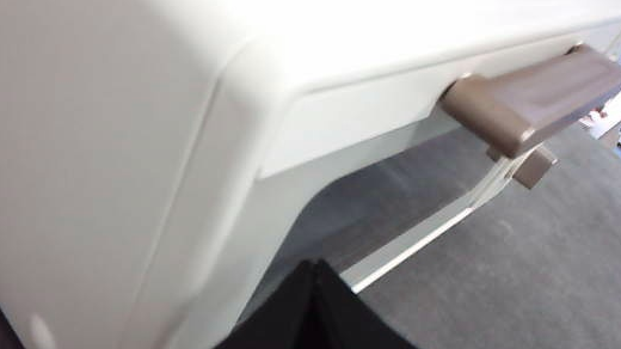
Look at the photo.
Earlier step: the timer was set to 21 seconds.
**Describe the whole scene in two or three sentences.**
A glossy white object with rounded edges fills the upper left of the view, with a taupe bar sticking out from its front and another taupe piece lower down. A dark grey surface lies beneath it. A black, blurry shape, likely part of the gripper, pokes in at the bottom edge.

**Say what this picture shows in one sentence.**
A close, tilted view shows a white appliance-like object with taupe handle-like parts above a dark grey surface.

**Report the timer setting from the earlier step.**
The timer was set to 21 seconds.

**I need to line up with the taupe handle @ (530,102). How far sideways in inches?**
2.6 inches to the right.

**Along the approach vector, what's the offset from the TCP to the taupe handle @ (530,102) in inches?**
2.4 inches.

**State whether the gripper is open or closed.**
It appears closed.

